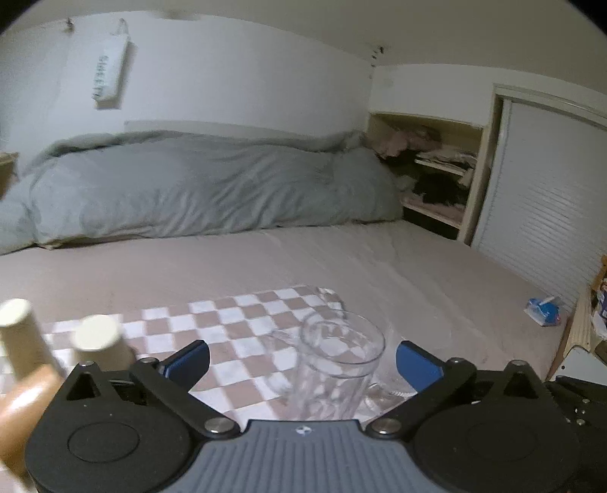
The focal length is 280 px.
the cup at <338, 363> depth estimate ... 0.21 metres
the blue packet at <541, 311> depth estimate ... 0.63 metres
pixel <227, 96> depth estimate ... 1.11 metres
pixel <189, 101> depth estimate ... 1.03 metres
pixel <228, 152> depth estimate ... 1.10 metres
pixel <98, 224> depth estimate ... 0.71 metres
